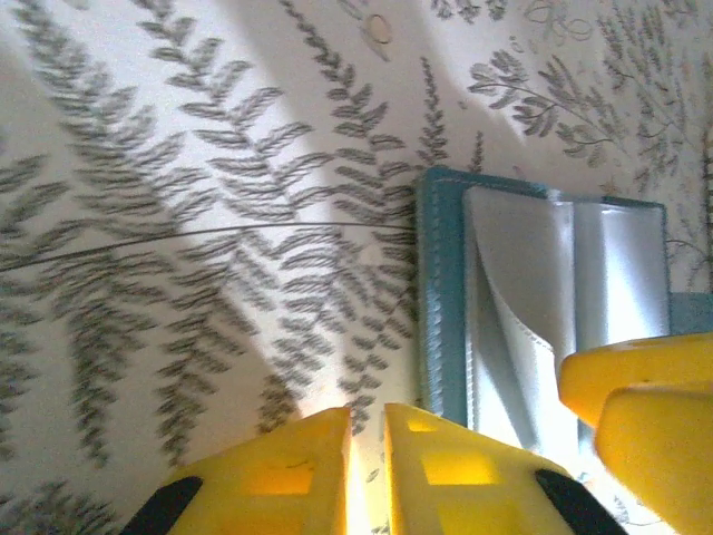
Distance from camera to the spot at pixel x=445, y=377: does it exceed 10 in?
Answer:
No.
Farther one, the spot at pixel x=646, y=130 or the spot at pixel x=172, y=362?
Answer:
The spot at pixel x=646, y=130.
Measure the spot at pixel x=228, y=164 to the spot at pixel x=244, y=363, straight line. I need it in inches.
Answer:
Around 1.6 in.
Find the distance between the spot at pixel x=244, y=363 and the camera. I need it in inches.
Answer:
Around 3.4 in.
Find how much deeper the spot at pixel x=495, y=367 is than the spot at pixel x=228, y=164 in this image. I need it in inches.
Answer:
Around 1.4 in.
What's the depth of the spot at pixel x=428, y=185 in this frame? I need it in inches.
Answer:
Around 4.4 in.
